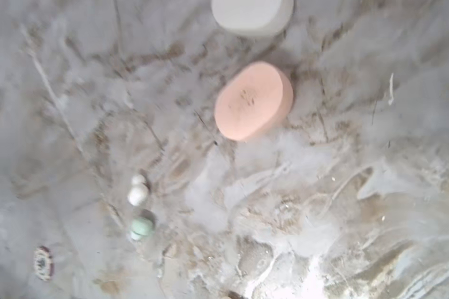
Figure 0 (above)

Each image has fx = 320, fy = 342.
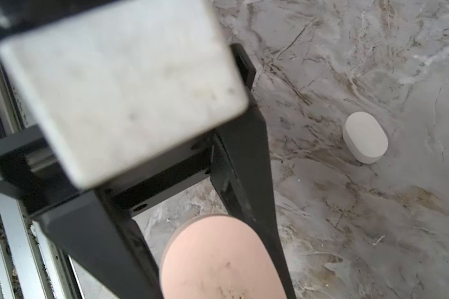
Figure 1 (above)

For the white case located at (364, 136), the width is 47 mm.
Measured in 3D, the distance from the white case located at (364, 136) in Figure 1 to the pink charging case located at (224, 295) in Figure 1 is 310 mm.
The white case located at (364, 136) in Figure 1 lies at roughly 378 mm from the camera.
